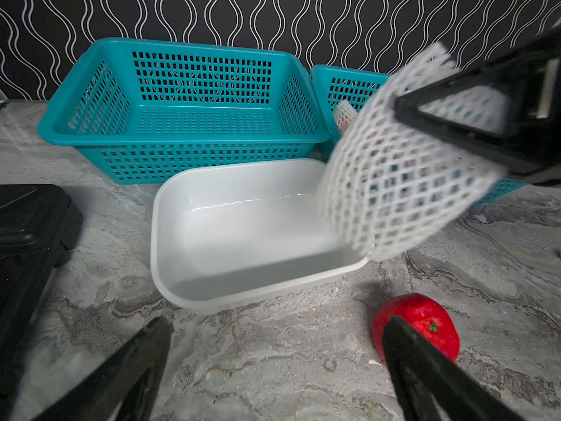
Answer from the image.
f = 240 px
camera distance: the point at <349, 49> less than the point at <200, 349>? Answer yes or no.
No
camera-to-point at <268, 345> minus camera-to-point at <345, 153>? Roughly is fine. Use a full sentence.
The front-to-back separation from the point at <345, 153> back to the point at <268, 345> is 70 mm.
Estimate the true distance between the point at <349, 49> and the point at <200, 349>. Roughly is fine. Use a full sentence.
The real-world distance between the point at <349, 49> and the point at <200, 349> is approximately 560 mm.
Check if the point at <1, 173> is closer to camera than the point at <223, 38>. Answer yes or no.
Yes
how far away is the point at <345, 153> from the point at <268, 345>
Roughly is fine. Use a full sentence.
From the point at <268, 345> to the point at <345, 153> it is 201 mm.
